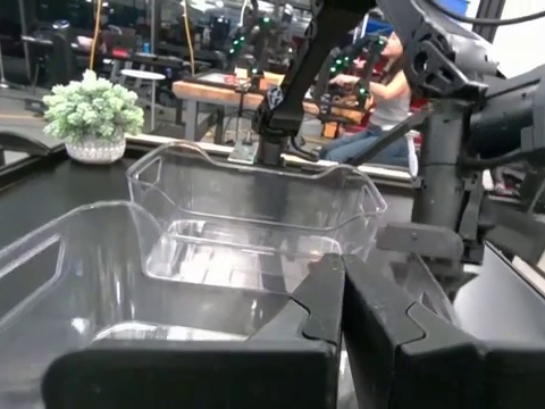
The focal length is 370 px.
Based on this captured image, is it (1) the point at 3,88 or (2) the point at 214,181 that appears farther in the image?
(1) the point at 3,88

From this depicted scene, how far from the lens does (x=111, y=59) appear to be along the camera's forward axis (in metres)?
3.29

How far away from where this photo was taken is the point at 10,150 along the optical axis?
0.73m

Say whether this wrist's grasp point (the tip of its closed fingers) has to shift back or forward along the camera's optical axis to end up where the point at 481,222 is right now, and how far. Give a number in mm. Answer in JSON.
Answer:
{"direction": "forward", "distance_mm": 189}

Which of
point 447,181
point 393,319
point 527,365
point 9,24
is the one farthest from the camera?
point 9,24

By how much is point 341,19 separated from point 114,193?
0.45m

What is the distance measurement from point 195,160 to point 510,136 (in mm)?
403

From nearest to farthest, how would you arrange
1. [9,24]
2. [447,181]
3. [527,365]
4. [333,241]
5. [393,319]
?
[527,365] < [393,319] < [447,181] < [333,241] < [9,24]

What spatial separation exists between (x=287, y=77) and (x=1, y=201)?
47.6 centimetres

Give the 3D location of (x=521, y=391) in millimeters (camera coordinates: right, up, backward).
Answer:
(24, -18, -33)

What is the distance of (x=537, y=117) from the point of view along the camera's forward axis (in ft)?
0.75

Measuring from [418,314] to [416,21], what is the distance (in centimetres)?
34.9

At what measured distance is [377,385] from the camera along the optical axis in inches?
2.58

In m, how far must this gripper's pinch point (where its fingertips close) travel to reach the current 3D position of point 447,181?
0.23

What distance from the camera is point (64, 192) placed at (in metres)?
0.61

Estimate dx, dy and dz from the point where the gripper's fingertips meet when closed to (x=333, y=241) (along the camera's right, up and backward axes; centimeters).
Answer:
(6.7, -3.2, -41.4)

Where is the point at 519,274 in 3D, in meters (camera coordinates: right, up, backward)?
(0.382, -0.108, -0.531)

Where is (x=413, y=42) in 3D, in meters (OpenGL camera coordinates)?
(0.131, 0.150, -0.329)

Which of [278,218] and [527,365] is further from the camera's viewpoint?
[278,218]

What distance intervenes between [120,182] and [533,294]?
68.8cm

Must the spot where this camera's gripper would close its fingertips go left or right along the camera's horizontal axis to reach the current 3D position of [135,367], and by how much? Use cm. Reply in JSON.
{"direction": "left", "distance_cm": 3.3}

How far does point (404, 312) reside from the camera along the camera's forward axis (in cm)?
6.6

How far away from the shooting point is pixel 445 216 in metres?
0.30

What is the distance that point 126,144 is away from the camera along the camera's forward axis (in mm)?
852

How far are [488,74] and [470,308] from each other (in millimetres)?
286

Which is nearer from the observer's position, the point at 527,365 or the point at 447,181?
the point at 527,365

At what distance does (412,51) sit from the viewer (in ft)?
1.07
